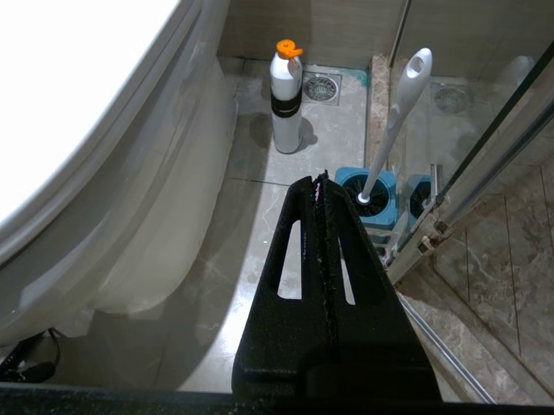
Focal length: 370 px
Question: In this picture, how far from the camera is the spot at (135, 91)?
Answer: About 35.9 cm.

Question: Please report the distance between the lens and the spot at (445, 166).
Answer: About 39.0 cm.

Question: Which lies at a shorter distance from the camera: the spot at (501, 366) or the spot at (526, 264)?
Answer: The spot at (501, 366), I think.

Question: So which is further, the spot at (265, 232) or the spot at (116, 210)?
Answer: It would be the spot at (265, 232).

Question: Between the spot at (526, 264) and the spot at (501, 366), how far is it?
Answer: I get 20.2 cm.

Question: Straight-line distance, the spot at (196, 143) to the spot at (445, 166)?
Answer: Best guess: 41.8 cm.

